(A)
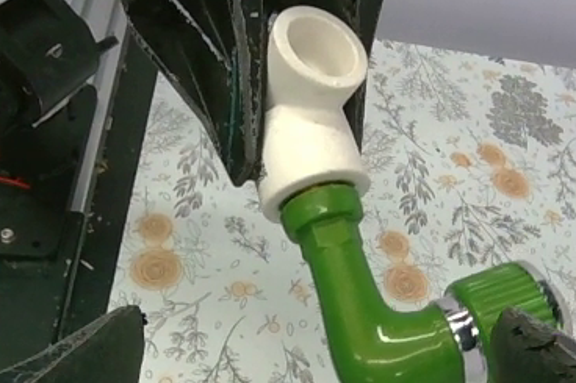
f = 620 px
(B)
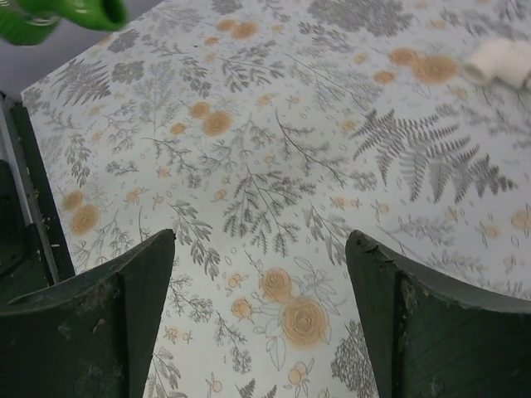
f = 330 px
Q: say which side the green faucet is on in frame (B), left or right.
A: left
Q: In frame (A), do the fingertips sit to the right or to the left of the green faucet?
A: left
